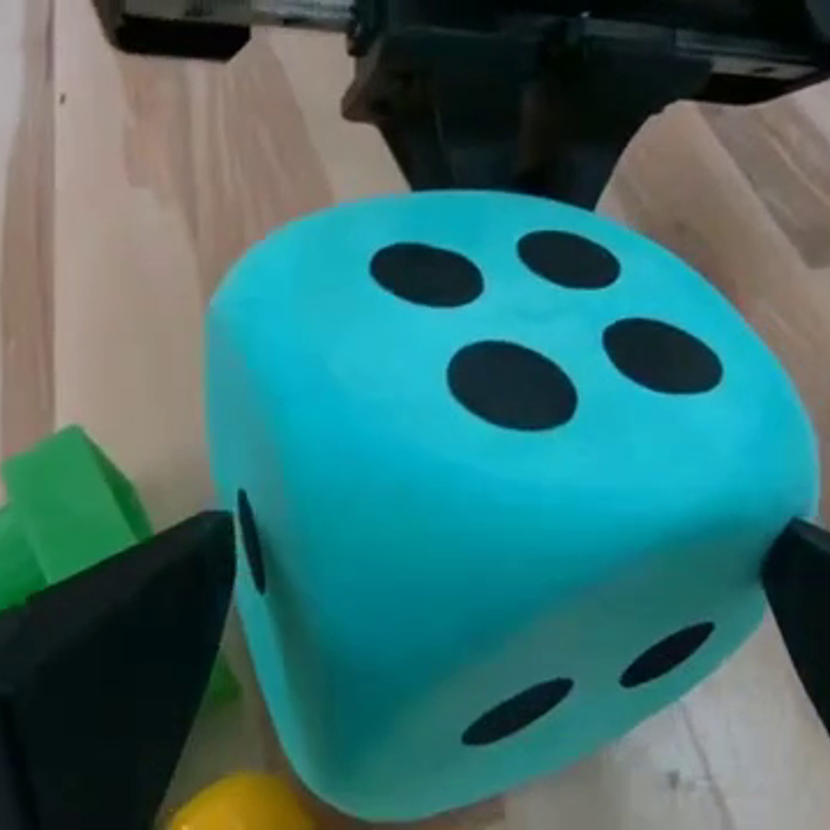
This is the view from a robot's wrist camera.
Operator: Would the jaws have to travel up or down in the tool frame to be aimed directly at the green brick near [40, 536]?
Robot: down
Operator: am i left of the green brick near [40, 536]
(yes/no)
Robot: no
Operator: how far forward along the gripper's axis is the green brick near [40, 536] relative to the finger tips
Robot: 1.5 in
